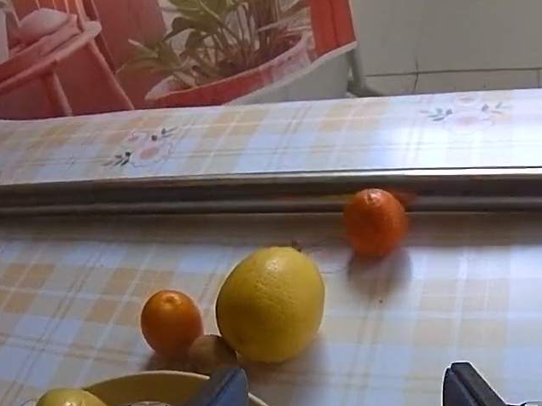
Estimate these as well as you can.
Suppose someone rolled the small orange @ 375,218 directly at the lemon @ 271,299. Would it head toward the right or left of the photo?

left

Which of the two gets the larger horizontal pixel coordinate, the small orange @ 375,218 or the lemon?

the small orange

